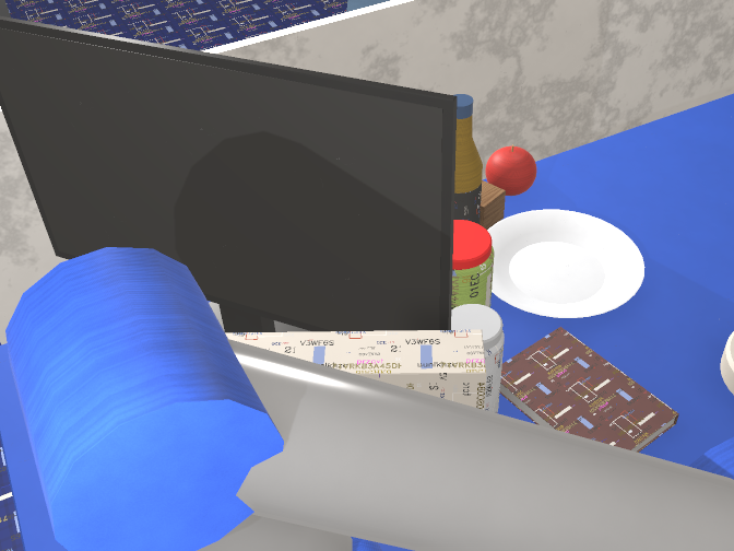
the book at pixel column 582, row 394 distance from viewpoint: 97.3 cm
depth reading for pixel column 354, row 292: 87.1 cm
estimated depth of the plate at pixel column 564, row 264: 115.7 cm
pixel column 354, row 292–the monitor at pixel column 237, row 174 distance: 16.4 cm
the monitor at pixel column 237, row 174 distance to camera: 83.3 cm
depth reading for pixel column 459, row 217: 112.5 cm
